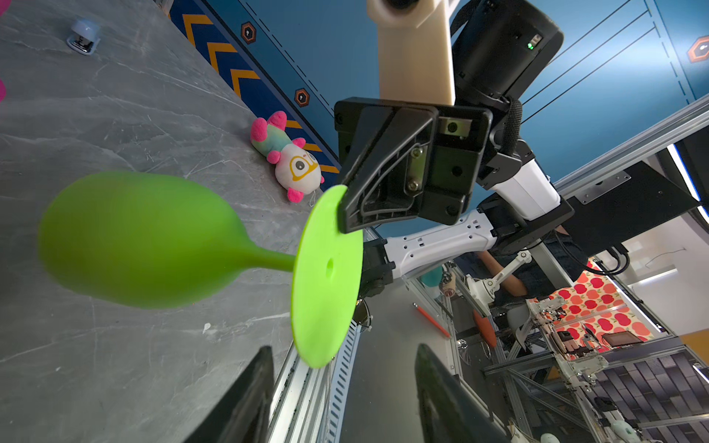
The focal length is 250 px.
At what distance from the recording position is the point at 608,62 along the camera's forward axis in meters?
0.519

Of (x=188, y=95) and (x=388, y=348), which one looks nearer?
(x=188, y=95)

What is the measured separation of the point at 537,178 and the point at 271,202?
1.528 feet

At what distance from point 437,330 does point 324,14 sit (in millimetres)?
914

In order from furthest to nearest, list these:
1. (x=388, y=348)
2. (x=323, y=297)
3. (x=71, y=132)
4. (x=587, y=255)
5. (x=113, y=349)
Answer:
(x=587, y=255) > (x=388, y=348) > (x=71, y=132) > (x=113, y=349) > (x=323, y=297)

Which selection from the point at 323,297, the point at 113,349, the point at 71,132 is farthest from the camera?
the point at 71,132

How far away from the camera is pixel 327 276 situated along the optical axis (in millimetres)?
107

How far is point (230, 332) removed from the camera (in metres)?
0.344

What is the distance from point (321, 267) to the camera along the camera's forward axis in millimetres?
100

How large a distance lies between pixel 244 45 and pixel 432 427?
0.823 metres

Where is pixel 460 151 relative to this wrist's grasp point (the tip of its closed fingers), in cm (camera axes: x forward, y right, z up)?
(6.2, 7.2, 9.0)

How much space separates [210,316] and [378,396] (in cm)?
35.4

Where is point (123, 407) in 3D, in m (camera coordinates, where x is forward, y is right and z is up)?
(0.237, -0.213, -0.170)

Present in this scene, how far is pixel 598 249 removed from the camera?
2.405ft

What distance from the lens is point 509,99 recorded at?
0.209 m

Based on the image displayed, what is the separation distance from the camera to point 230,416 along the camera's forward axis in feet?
0.198

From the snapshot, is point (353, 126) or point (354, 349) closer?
point (353, 126)

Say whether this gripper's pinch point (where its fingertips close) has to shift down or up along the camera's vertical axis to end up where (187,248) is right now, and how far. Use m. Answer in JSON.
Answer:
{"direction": "up", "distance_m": 0.037}

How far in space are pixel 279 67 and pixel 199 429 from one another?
760mm

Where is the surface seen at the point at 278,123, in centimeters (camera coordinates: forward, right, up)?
(59.4, -16.3, 21.2)

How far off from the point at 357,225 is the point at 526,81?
7.48 inches

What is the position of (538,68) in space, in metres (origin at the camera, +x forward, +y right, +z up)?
(0.193, 0.149, 0.109)

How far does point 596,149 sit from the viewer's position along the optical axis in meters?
0.589

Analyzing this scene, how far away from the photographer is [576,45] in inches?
20.41

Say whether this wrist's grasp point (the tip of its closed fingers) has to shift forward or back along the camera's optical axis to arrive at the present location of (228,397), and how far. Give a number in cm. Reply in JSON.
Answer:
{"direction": "back", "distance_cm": 2.9}

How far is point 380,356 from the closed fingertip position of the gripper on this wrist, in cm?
52.0

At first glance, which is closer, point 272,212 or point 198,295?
point 198,295
